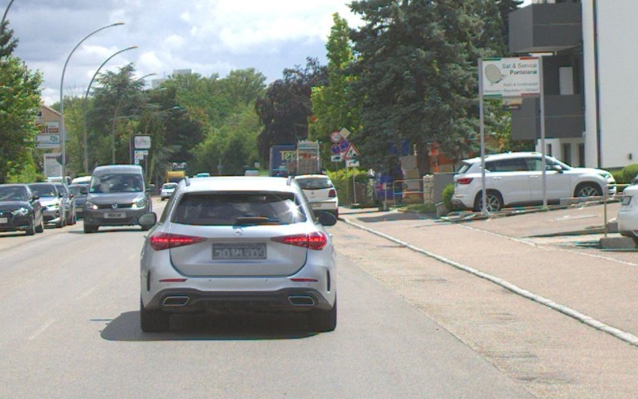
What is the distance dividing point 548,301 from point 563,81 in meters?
47.1

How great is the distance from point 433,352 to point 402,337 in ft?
5.39

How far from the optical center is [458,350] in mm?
18736

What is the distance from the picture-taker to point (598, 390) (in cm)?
1533

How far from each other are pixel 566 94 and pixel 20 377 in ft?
144

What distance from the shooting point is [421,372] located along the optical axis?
16.7m

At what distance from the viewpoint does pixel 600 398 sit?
48.6 ft

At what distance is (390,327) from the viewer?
21.4 metres

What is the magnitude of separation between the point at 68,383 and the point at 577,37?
55.2 metres

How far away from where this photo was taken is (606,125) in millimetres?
70007

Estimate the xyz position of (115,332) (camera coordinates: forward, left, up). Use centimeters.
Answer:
(2118, 189, -122)

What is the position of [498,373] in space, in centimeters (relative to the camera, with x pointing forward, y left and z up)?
(1664, -131, -126)

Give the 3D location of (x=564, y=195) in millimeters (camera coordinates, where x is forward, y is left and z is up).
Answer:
(59816, -6427, 108)

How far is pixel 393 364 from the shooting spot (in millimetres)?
17651

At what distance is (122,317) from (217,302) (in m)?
3.39

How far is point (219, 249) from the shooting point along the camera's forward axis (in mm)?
19895

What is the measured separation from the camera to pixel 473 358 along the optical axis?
17879 millimetres

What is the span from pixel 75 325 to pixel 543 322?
4540 mm
